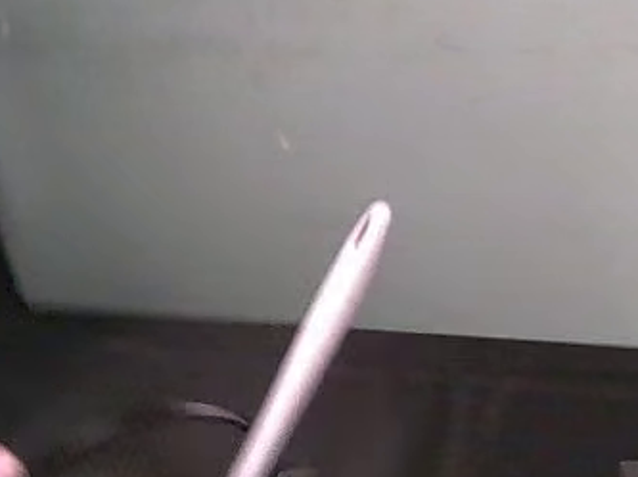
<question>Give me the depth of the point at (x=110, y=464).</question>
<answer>Approximately 280 millimeters</answer>
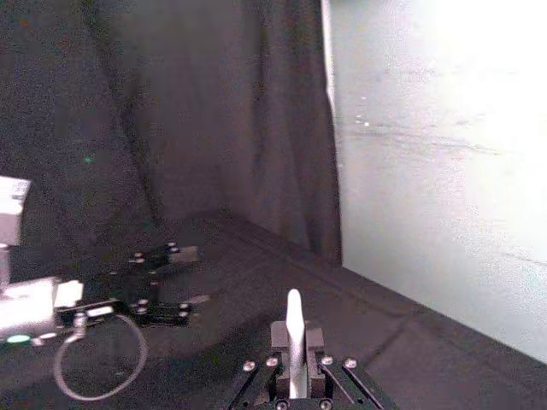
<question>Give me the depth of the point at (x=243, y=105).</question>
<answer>Approximately 827 millimeters</answer>
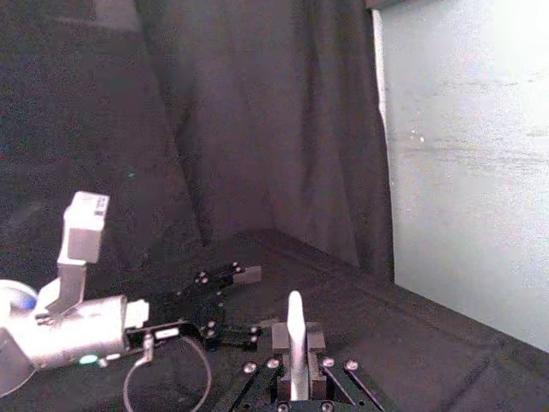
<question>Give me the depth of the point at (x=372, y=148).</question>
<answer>Approximately 832 millimeters</answer>
